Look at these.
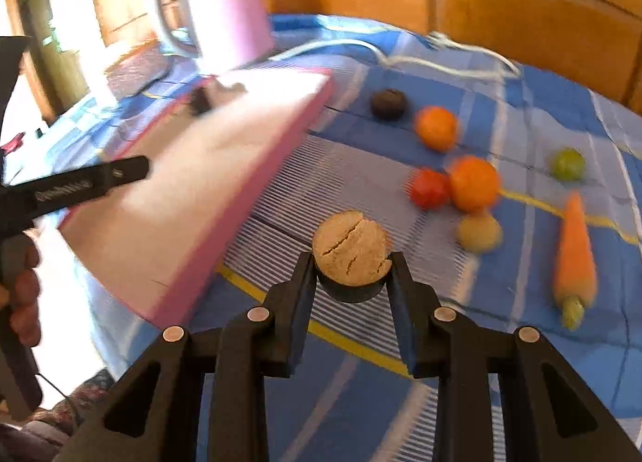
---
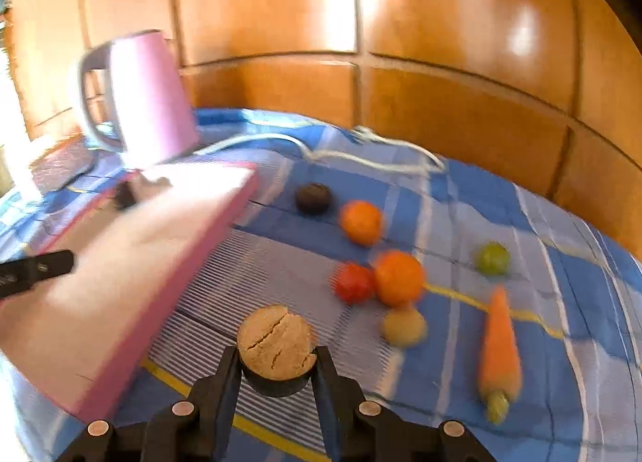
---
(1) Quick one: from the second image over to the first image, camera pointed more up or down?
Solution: down
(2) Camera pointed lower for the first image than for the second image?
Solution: yes
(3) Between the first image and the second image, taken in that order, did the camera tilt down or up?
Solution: up
